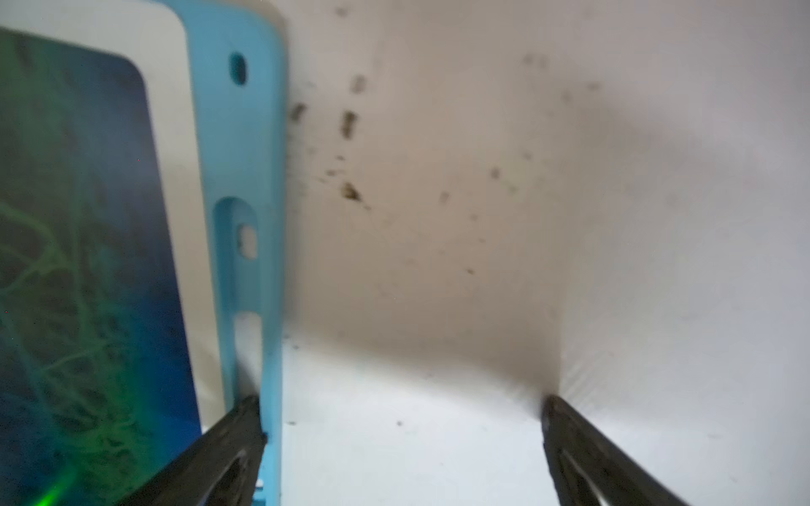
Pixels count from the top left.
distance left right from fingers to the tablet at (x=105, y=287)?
The lateral offset of the tablet at (x=105, y=287) from the gripper fingertips is 3.2 inches left.
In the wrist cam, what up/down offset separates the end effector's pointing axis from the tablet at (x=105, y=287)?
The up/down offset of the tablet at (x=105, y=287) from the tool axis, in the gripper's frame, is 1.8 inches up.
